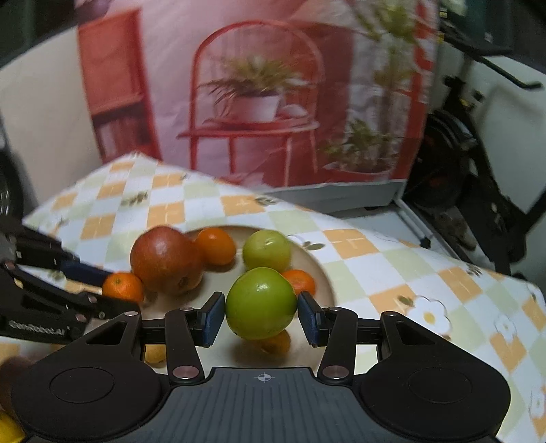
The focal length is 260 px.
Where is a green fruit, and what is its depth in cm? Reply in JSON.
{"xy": [260, 302], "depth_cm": 13.6}
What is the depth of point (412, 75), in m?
0.695
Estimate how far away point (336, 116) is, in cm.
78.4
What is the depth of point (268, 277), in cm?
14.4
